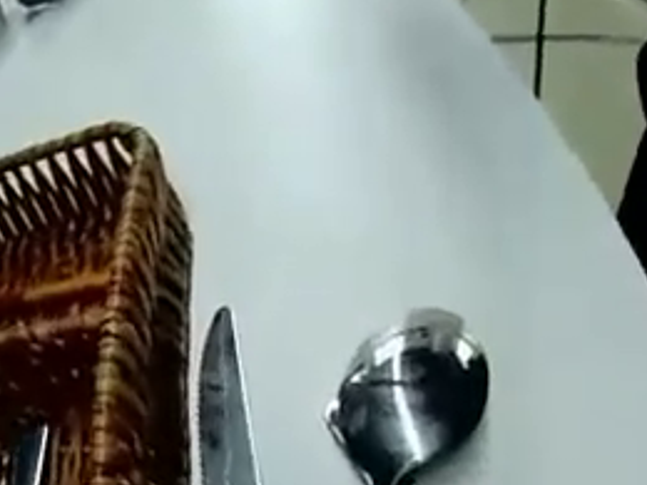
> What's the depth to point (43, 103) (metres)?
0.344
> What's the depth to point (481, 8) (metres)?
1.985
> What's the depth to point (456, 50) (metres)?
0.311
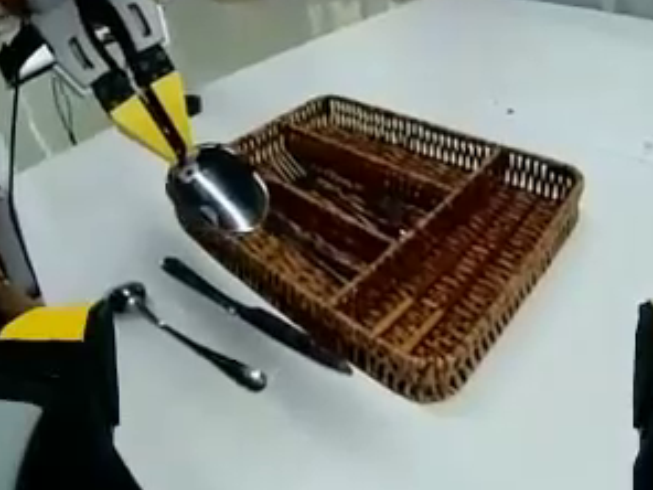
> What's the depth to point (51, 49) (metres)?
0.235
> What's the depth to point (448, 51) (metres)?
0.776
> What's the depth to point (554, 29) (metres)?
0.800
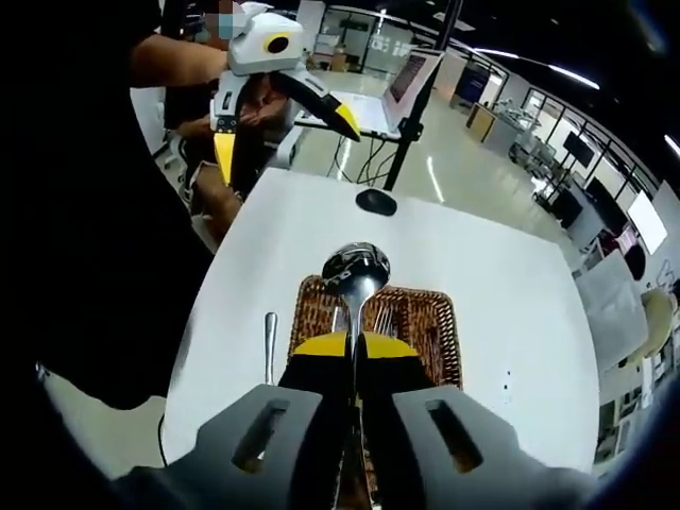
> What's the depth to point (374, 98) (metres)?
0.724
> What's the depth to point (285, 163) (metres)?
0.773
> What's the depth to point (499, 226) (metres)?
0.636
